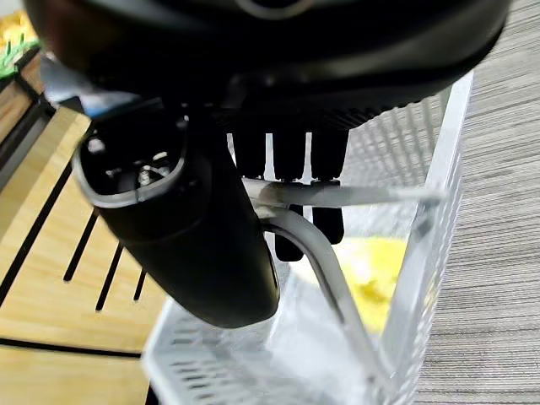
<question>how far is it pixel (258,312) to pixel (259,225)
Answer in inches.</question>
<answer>1.4</answer>
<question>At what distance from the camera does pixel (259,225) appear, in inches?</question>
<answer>3.2</answer>
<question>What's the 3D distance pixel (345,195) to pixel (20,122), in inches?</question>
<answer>26.2</answer>
